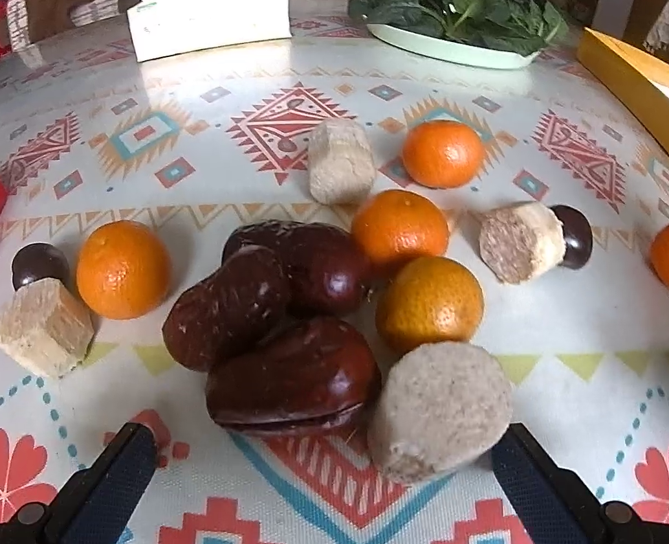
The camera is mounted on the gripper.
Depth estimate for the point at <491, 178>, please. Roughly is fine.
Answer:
0.19 m
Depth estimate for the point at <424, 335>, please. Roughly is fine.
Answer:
0.11 m
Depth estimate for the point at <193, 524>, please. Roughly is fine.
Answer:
0.09 m
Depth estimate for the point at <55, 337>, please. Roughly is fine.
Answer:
0.11 m
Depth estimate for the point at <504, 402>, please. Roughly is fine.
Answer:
0.09 m
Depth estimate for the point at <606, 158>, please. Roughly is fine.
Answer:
0.22 m
